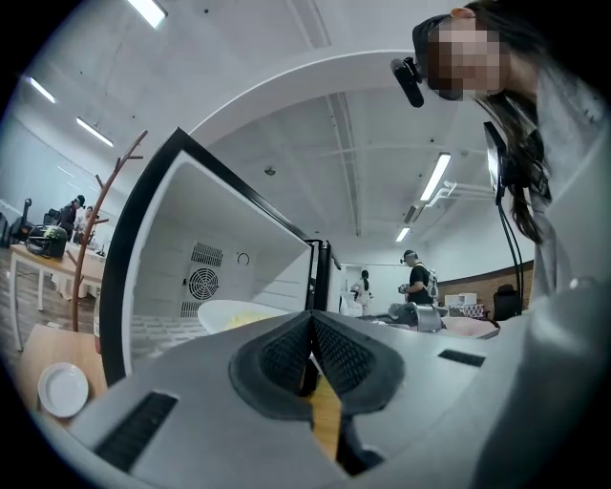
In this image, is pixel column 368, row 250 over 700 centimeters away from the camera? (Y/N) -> N.
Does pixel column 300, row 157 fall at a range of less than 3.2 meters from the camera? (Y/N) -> Y.
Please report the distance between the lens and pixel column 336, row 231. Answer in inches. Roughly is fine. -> Around 207 inches.
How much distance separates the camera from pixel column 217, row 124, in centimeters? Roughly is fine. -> Its depth is about 80 centimeters.
